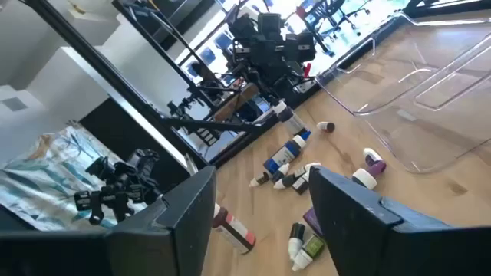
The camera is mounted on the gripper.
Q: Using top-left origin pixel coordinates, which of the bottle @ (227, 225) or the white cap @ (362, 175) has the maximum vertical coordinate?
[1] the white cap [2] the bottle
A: 2
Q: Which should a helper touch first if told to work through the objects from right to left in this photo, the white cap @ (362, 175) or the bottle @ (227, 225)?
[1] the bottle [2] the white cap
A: 2
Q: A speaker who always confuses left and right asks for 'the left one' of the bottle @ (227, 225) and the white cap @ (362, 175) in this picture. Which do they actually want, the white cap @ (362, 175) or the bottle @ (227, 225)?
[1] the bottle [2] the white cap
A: 2
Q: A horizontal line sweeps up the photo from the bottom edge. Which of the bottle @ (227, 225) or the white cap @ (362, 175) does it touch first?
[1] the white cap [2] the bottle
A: 2
